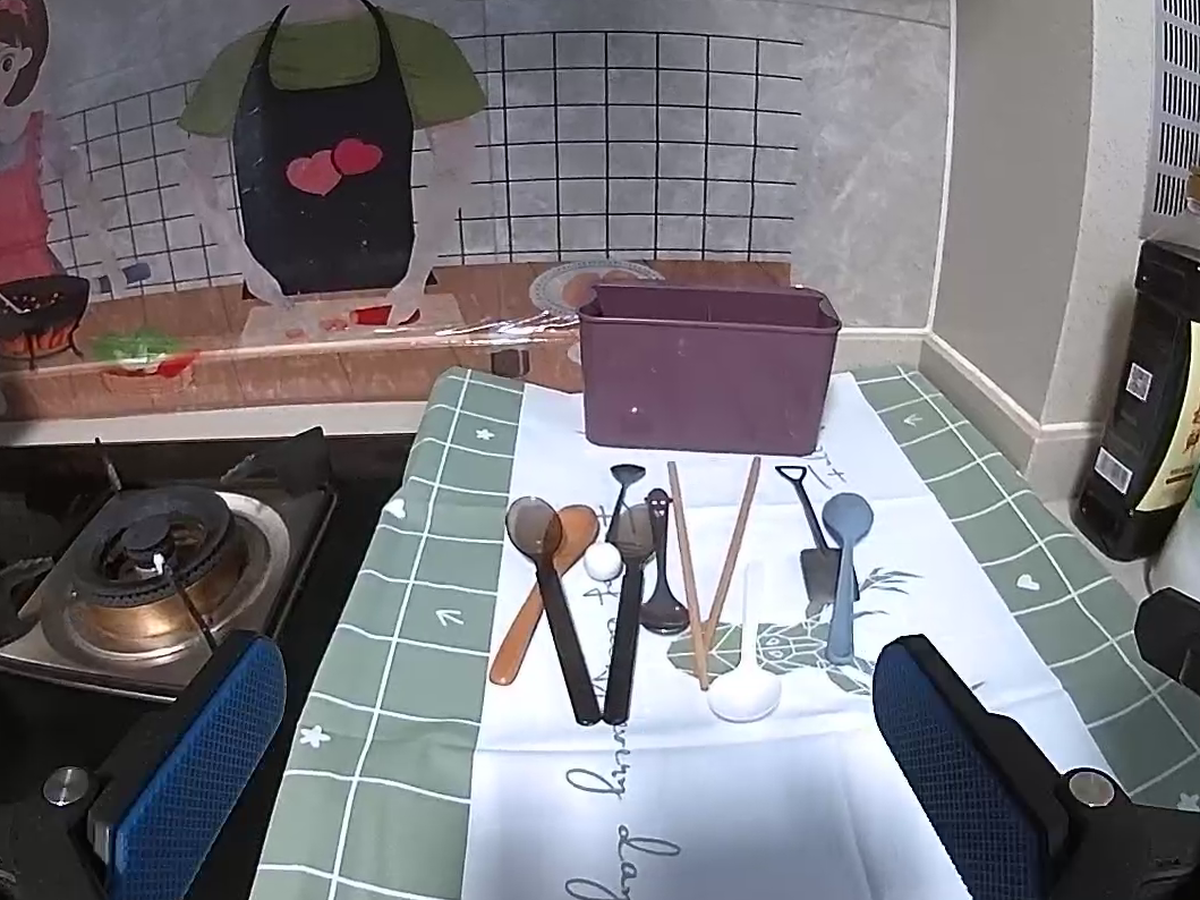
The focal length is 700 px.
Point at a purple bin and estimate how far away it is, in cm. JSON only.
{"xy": [683, 366], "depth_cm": 49.0}
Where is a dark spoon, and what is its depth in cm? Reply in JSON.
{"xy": [664, 612], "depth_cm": 37.0}
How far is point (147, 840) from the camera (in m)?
0.060
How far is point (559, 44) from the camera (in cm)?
49.0
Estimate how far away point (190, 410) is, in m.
0.613
